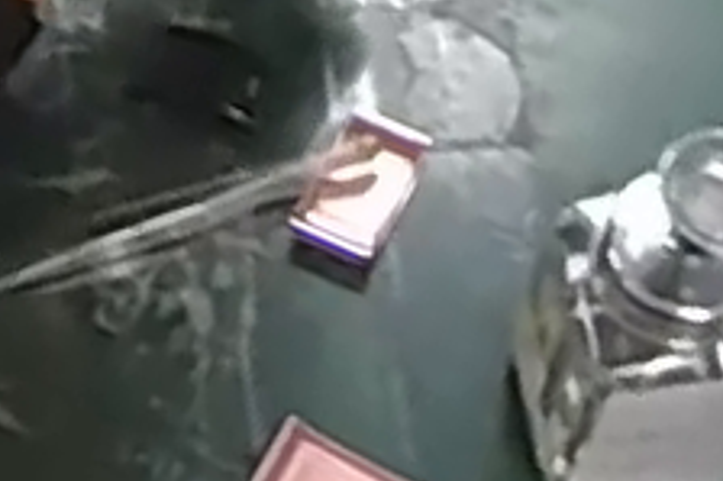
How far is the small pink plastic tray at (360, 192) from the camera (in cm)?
50.6
